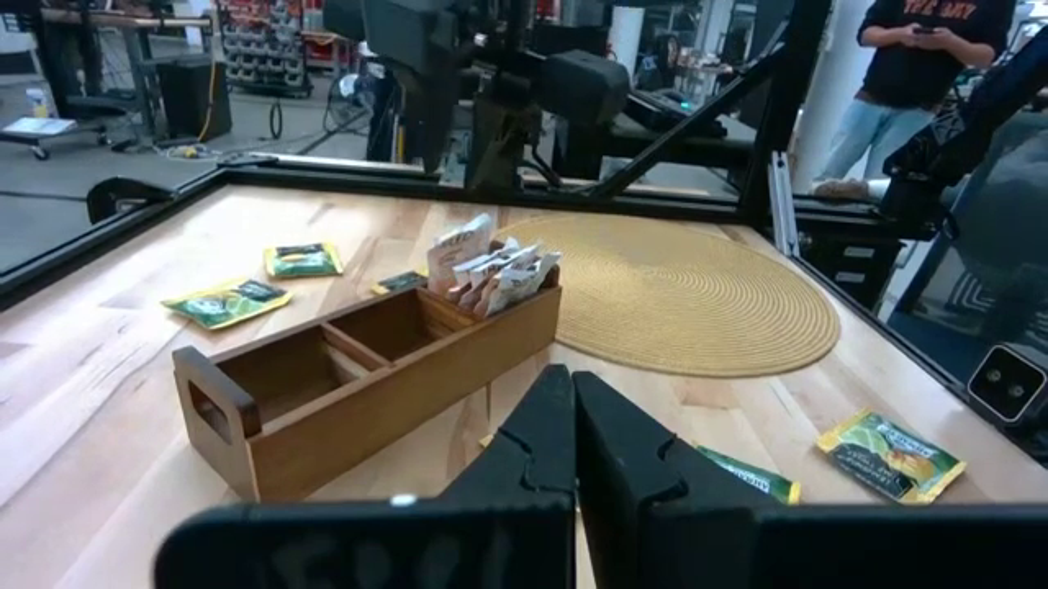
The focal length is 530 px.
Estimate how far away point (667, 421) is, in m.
0.347
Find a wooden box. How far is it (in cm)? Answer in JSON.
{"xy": [369, 385], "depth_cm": 27.7}
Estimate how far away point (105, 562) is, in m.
0.226
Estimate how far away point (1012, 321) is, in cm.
72.4
